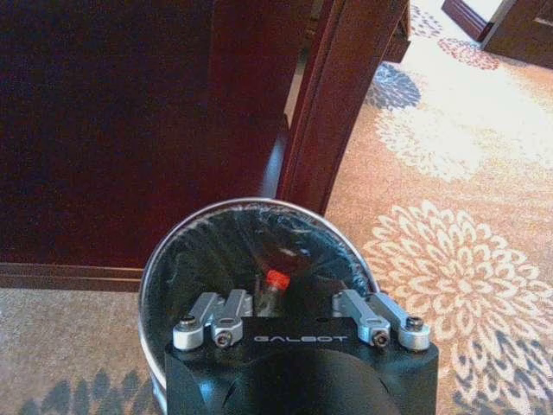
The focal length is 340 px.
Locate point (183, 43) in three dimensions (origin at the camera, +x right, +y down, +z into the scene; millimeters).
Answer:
(-178, -333, 670)

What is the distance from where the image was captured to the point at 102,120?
27.25 inches

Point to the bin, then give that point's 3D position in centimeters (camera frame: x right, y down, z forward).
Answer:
[208, 251], at (-7.3, 4.7, 38.7)

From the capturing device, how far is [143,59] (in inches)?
26.96

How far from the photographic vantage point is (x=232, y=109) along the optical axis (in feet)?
2.588

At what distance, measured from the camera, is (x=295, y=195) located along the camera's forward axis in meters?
0.458

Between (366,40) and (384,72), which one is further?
(384,72)

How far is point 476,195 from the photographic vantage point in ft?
2.939

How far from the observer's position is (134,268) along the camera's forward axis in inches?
20.25

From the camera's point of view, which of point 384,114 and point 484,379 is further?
point 384,114

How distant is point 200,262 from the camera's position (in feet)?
1.247

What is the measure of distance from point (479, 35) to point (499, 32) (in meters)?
0.090

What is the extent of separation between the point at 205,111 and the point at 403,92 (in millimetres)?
770

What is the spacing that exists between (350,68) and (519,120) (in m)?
1.214

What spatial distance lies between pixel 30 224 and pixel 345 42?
1.711 ft

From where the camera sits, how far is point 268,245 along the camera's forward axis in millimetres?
422

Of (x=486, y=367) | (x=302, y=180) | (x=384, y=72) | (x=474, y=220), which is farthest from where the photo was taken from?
(x=384, y=72)

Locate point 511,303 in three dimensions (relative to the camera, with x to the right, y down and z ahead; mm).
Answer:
(489, 192, 688)
